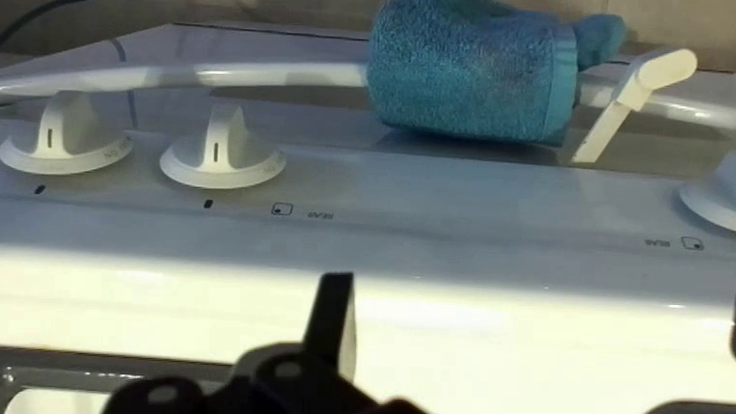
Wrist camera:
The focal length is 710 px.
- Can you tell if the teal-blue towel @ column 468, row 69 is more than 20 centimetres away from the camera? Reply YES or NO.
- YES
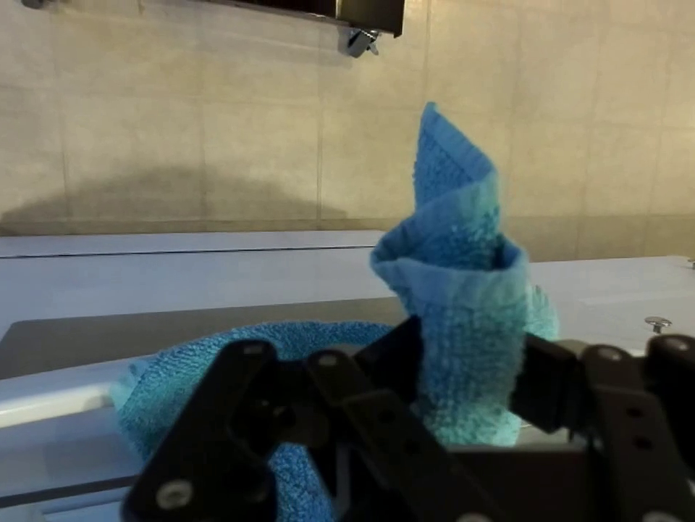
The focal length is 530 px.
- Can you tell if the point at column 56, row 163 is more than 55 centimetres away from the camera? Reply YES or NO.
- YES
